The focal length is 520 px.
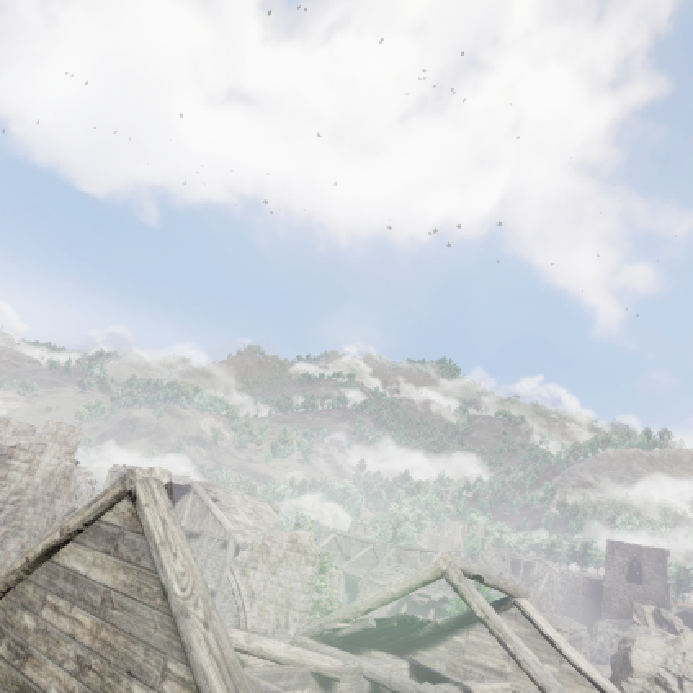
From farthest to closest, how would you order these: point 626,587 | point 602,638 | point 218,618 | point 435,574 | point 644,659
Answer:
point 626,587 > point 602,638 > point 644,659 > point 435,574 > point 218,618

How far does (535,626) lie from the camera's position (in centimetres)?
1545

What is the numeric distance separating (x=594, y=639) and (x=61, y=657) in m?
50.8

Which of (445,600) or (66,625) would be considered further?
(445,600)

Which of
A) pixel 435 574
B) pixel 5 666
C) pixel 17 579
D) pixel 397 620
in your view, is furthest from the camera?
pixel 397 620

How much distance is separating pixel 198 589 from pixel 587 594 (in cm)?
6555

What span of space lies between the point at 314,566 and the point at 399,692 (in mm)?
5699

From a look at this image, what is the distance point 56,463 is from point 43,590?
1964 centimetres

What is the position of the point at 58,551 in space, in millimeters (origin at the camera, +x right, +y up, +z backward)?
(-4141, -3020, -7317)

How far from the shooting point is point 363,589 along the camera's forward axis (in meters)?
43.1

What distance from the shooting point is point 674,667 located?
2086cm

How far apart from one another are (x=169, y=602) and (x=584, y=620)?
65.7 m

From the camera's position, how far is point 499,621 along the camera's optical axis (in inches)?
466

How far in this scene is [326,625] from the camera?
45.5 feet

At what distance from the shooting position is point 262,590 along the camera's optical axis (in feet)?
57.0

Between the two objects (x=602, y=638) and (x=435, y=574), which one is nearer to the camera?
(x=435, y=574)

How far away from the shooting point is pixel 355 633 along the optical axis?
46.2ft

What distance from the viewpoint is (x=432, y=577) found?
1327 cm

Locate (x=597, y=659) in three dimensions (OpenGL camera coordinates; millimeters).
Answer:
(21409, -27048, -41931)

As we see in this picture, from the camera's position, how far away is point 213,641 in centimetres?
501

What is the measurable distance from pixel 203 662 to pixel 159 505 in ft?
7.02

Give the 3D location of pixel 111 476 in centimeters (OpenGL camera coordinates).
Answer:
(-1678, -969, -3694)

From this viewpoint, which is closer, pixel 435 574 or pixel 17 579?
pixel 17 579
